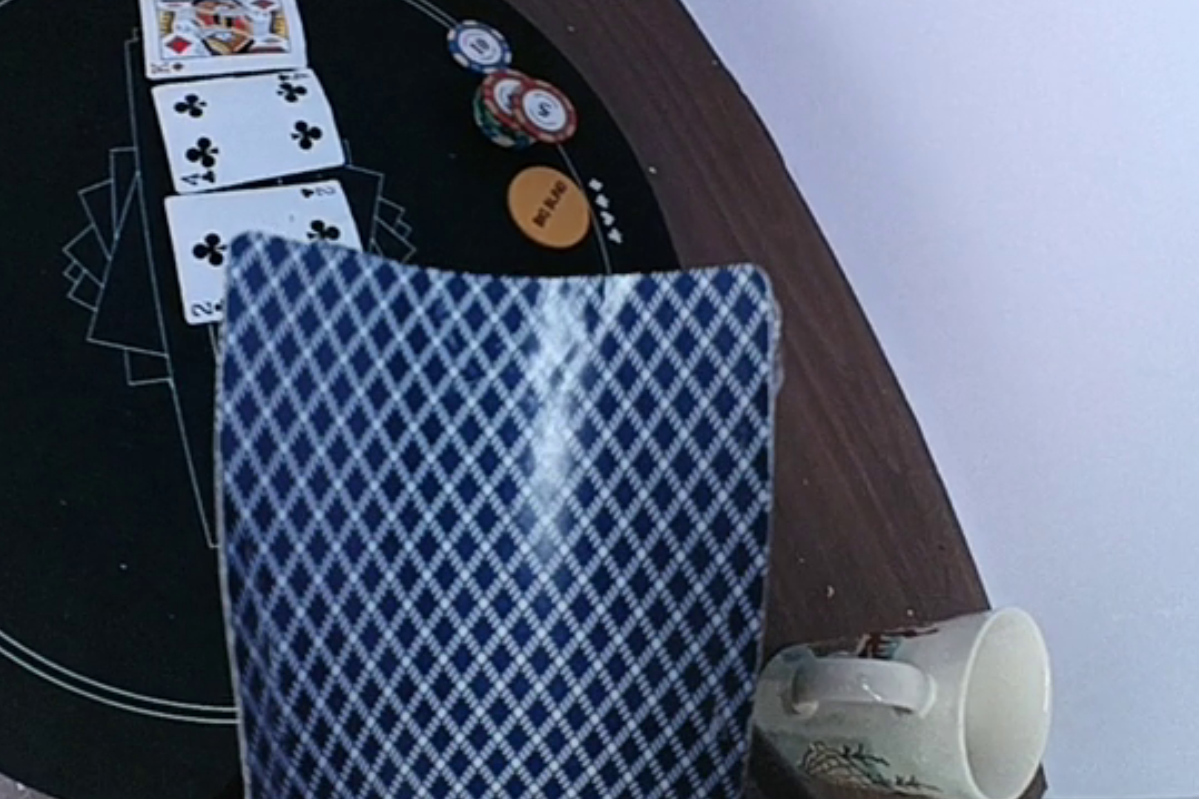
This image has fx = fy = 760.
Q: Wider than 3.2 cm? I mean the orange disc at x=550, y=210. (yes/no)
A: Yes.
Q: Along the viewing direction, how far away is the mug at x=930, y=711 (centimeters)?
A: 24.6
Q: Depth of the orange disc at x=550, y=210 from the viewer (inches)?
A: 15.8
